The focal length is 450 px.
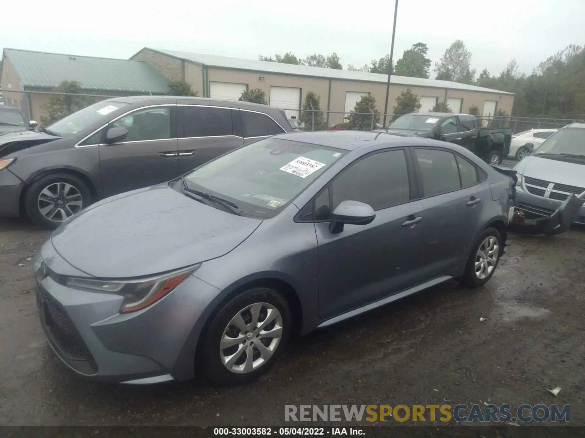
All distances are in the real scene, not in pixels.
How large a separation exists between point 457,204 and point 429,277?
2.44 feet

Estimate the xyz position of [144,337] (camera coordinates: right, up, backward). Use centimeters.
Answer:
(-83, -67, -254)

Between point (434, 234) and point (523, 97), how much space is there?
57.7 meters

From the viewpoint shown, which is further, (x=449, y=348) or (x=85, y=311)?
(x=449, y=348)

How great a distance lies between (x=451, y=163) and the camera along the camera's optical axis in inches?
174

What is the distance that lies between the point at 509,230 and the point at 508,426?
4.89 m

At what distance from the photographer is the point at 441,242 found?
4.11 m

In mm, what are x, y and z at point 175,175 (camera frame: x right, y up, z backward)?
(-1706, 631, -6598)

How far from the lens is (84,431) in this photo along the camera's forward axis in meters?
2.53

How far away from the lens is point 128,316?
2.52m

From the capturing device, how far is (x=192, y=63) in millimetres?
28469

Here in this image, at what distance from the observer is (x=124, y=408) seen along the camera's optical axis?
2729 mm

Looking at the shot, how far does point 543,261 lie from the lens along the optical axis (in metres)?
5.93

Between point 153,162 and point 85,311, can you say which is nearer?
point 85,311

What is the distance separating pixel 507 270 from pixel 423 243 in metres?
2.21

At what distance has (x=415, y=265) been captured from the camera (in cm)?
393

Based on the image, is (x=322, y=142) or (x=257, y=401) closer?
(x=257, y=401)

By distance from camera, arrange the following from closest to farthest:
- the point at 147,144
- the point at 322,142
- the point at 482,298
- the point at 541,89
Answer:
1. the point at 322,142
2. the point at 482,298
3. the point at 147,144
4. the point at 541,89

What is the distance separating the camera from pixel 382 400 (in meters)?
2.96

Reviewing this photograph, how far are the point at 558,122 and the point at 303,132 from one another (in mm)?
28997

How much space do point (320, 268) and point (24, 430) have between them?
6.58 ft

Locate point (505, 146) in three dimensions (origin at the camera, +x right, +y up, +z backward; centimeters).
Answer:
(763, 261, -1612)

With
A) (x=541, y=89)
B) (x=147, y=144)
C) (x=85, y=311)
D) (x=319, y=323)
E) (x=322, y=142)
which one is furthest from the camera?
(x=541, y=89)
